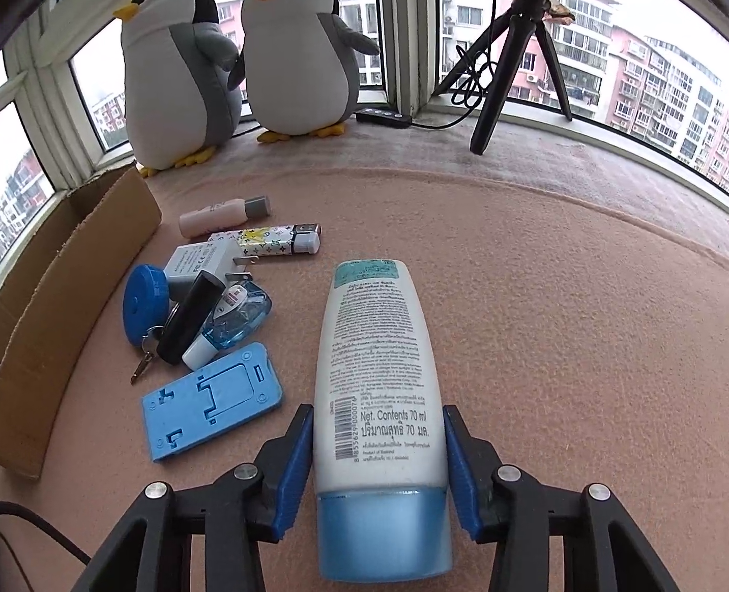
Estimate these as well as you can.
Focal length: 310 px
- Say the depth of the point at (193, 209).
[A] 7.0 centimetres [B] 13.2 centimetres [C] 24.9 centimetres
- C
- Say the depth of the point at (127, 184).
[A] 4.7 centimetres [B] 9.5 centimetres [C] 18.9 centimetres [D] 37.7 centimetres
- C
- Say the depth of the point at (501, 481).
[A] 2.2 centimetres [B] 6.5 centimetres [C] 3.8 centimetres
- B
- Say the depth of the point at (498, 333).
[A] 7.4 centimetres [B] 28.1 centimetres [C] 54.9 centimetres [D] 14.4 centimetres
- D
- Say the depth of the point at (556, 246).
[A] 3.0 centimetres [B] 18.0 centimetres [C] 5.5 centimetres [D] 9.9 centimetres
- B
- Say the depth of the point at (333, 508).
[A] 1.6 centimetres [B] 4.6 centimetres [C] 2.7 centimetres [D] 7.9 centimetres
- D
